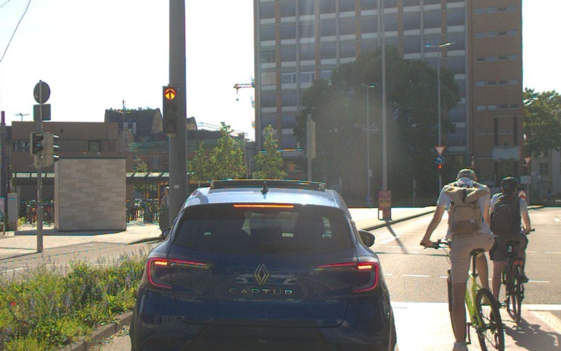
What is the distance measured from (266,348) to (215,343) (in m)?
0.33

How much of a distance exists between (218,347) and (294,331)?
48 cm

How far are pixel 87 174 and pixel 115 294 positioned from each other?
22777mm

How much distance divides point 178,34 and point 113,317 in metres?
6.78

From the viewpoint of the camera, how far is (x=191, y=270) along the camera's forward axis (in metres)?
4.97

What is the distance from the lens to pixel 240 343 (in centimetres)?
495

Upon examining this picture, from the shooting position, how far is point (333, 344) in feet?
16.2

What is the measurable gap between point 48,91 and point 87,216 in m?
10.5

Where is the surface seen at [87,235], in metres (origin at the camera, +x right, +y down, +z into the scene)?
(-6.89, 2.02, 28.05)

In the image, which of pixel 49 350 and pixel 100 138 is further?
pixel 100 138

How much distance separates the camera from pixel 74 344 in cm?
732

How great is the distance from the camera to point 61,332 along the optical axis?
740 centimetres

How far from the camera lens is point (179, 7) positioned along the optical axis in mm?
14321

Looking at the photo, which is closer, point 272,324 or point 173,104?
point 272,324

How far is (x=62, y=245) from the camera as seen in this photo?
23.9 m

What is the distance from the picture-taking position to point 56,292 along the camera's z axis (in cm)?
878

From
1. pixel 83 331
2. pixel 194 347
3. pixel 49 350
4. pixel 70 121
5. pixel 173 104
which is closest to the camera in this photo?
pixel 194 347

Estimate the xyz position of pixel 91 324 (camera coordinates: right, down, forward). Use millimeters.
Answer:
(-2007, 1506, 8313)

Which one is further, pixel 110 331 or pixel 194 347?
pixel 110 331

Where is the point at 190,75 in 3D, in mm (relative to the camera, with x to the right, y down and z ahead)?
(-1608, -1701, 14154)

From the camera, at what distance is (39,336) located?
7.27m

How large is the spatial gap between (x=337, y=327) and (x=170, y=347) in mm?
1034

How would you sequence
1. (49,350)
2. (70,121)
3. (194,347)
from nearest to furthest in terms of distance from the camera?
(194,347) < (49,350) < (70,121)
